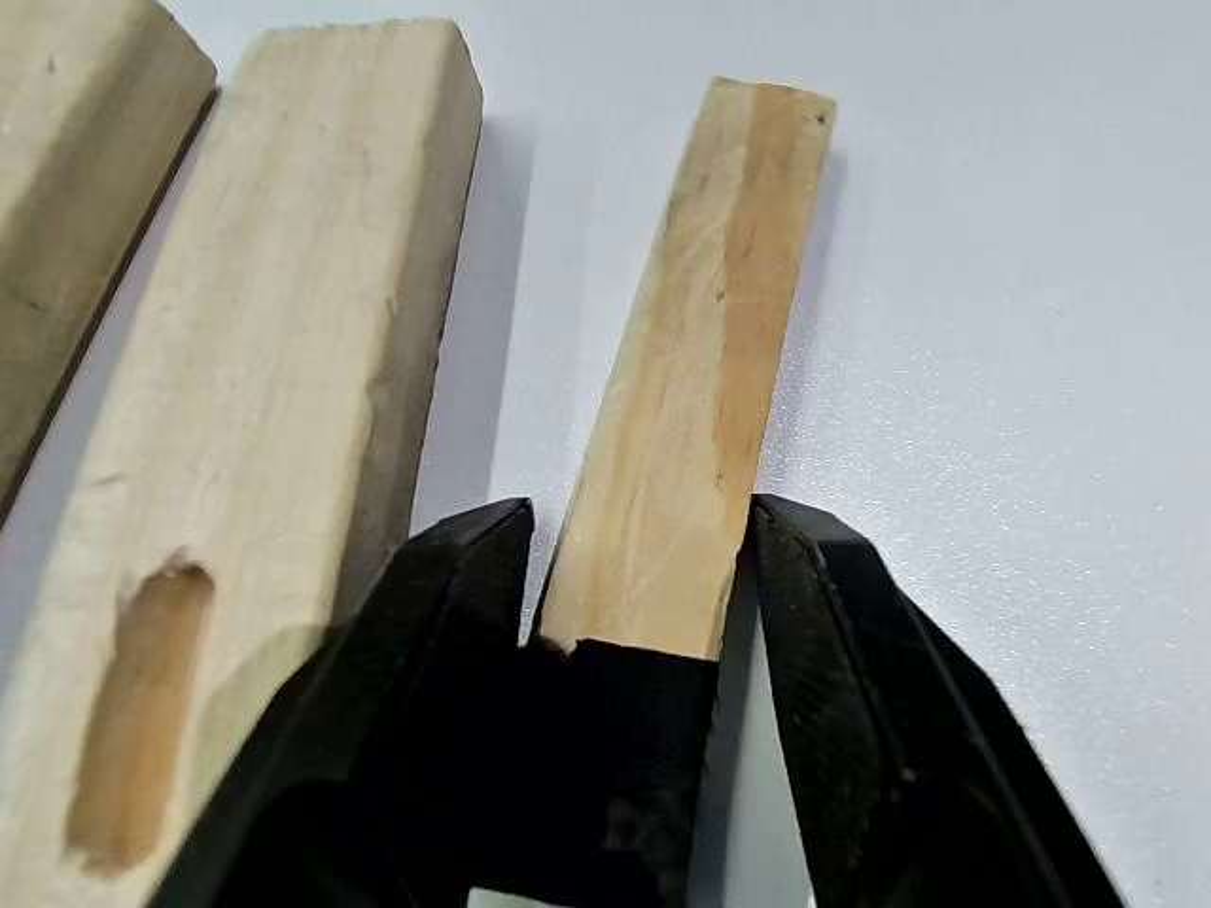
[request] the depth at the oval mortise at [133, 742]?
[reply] approx. 78 millimetres
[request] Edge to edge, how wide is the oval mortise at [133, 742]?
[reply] approx. 12 millimetres
